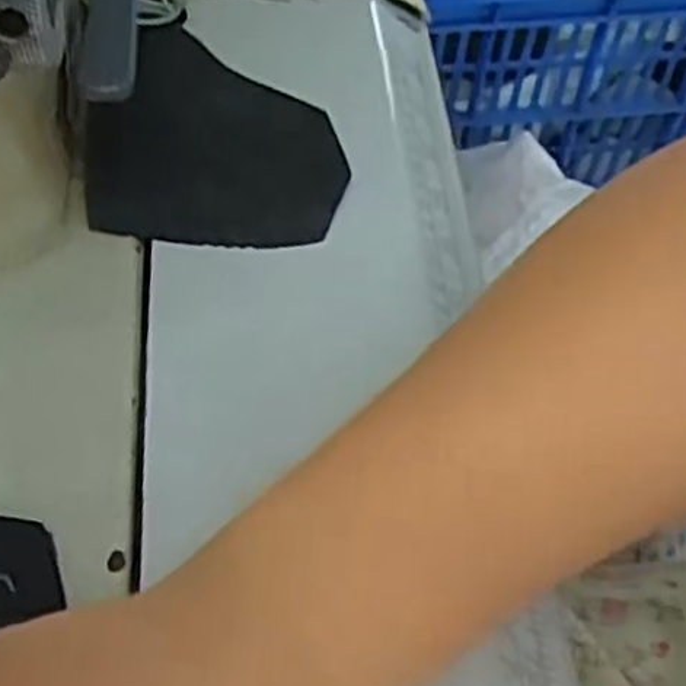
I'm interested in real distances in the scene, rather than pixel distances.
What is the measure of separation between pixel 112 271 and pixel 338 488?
14.7 cm

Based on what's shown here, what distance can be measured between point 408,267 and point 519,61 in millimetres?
423

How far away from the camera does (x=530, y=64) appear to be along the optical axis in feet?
2.475

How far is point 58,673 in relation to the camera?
211 mm

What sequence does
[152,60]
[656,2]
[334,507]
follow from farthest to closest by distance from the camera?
[656,2]
[152,60]
[334,507]

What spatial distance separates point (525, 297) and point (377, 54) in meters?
0.184

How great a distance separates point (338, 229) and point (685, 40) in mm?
472

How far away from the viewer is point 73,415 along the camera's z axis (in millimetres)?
328

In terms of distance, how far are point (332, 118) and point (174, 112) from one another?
2.41 inches

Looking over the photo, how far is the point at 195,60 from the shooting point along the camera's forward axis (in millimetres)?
415

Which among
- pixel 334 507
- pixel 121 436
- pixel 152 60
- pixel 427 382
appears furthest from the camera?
pixel 152 60

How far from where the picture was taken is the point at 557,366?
10.78 inches

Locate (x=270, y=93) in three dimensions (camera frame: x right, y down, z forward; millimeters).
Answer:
(-28, -97, 406)

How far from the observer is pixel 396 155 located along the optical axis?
403 millimetres

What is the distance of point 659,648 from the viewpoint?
450 mm

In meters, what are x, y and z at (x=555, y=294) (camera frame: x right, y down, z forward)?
(0.056, -0.013, 0.288)

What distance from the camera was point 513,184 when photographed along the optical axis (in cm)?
64.0

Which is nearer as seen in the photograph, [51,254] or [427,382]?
[427,382]

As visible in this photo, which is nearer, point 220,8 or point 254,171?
point 254,171

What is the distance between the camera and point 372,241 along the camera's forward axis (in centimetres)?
37.8

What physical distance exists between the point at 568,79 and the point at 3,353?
0.552m

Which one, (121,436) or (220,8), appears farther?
(220,8)

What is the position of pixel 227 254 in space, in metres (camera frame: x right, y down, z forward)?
(-0.040, -0.031, 0.366)
